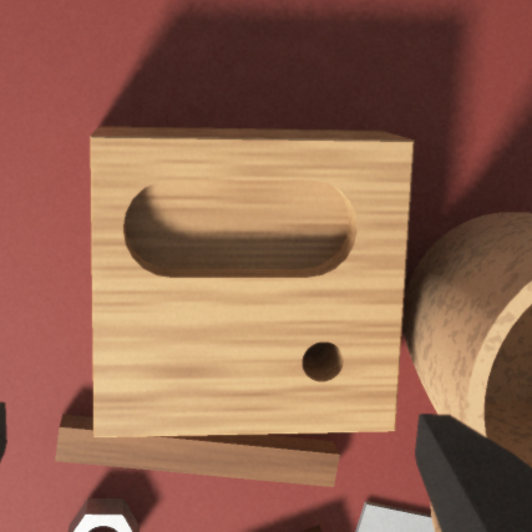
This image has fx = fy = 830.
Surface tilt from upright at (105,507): 0°
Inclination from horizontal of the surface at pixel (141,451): 0°
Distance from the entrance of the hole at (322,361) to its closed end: 2.0 cm
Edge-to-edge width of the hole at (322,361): 1.1 cm
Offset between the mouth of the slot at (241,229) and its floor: 0.9 cm
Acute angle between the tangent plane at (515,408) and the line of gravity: 9°
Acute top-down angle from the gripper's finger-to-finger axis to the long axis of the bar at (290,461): 7°
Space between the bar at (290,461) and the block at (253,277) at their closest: 0.9 cm
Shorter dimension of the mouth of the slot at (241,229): 2.6 cm
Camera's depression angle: 74°
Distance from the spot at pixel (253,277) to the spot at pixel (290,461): 7.0 cm
